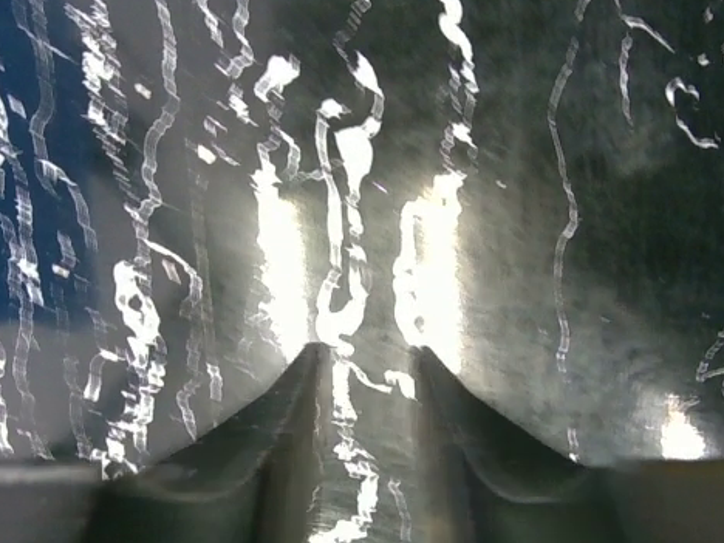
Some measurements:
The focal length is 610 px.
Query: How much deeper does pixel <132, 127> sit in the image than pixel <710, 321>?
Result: 11.3 cm
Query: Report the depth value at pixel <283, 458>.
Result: 8.2 cm
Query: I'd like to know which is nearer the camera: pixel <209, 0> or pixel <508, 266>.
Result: pixel <508, 266>
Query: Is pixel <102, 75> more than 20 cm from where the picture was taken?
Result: yes
